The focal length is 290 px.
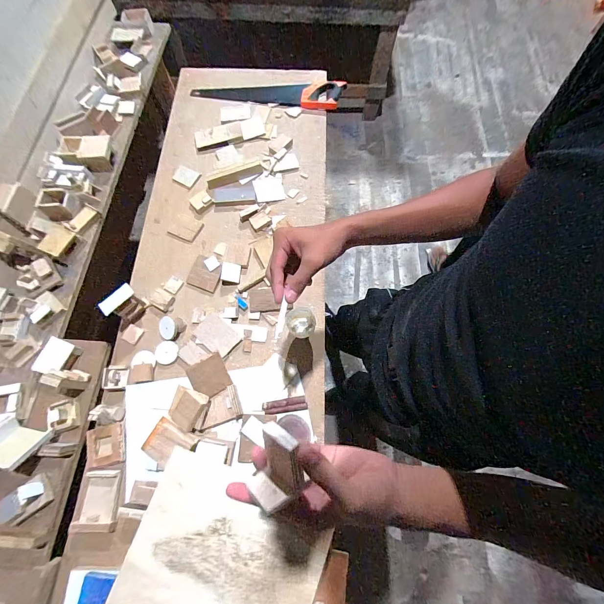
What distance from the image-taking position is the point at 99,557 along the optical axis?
560 mm

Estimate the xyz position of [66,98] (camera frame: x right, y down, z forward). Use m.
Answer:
(-0.719, -0.622, 0.882)

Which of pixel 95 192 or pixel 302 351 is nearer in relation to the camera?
pixel 302 351

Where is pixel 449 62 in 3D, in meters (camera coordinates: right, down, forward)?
(1.051, -1.702, 2.053)

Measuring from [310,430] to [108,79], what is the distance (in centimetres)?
119.3

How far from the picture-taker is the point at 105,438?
63.3cm

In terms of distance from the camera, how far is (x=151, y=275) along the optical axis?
76.3 centimetres

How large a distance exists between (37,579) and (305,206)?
38.95 inches

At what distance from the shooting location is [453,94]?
6.484 feet

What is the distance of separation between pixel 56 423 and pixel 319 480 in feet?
2.127

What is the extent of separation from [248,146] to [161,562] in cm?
103.5

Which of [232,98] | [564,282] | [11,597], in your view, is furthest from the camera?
[232,98]

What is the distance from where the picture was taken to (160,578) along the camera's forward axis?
51.8 cm

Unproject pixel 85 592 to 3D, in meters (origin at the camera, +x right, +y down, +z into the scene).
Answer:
(-0.394, 0.529, 0.524)

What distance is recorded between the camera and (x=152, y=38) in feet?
3.375

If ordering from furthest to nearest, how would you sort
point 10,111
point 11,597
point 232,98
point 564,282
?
point 232,98, point 10,111, point 11,597, point 564,282

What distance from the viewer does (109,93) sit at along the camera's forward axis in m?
0.915

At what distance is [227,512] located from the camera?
0.550 m

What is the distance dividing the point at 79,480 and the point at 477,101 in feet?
9.076

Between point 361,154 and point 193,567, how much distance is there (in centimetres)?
203.0

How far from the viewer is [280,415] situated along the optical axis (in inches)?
25.50

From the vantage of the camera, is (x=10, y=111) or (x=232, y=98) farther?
(x=232, y=98)

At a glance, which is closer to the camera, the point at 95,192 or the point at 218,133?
the point at 95,192
